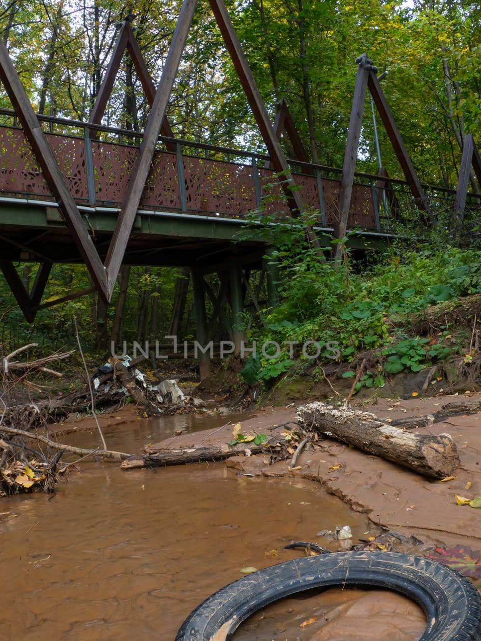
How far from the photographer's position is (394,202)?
49.9 feet

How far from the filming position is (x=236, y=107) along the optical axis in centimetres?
1976

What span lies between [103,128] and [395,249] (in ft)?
22.7

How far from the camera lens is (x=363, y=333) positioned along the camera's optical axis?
29.7ft

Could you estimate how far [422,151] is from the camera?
83.2ft

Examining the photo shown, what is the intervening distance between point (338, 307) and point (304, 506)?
5576mm

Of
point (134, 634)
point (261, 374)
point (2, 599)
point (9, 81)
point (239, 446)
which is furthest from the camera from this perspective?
point (261, 374)

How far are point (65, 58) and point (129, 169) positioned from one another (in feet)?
34.5

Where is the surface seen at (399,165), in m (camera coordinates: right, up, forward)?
(7.31, 7.14, 25.87)

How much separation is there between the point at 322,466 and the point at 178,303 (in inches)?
647

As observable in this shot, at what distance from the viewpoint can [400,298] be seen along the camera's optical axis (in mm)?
9462

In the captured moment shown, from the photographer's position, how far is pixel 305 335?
986 centimetres

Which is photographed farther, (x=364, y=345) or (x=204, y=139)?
(x=204, y=139)

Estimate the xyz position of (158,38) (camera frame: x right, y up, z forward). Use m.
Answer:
(-2.66, 9.12, 18.12)

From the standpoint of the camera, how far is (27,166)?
8.65 metres

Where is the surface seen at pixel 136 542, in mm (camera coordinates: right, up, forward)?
(-834, -1771, 4258)

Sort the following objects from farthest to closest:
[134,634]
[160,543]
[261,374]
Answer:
[261,374], [160,543], [134,634]

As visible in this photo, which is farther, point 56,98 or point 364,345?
point 56,98

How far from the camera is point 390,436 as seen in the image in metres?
5.12

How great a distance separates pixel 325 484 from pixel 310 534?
1.25 m

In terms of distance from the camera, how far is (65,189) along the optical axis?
28.2 feet

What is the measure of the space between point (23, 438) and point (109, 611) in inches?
166

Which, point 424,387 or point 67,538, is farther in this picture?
point 424,387
